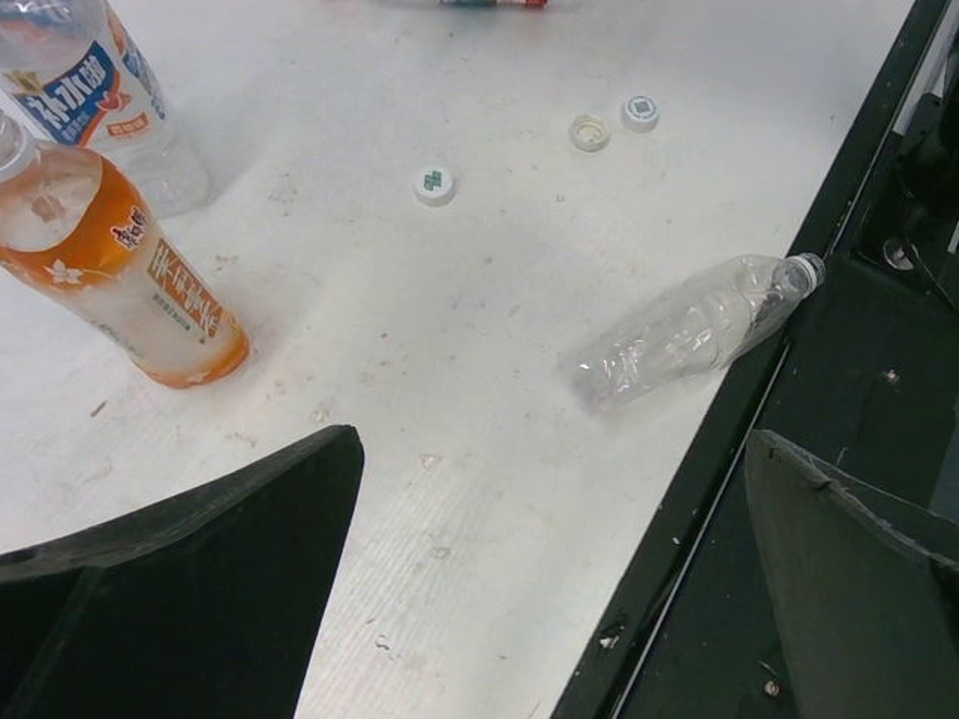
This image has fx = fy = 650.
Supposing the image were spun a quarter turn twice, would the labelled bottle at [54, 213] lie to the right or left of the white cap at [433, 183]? right
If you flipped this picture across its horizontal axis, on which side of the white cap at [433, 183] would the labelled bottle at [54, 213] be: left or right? left
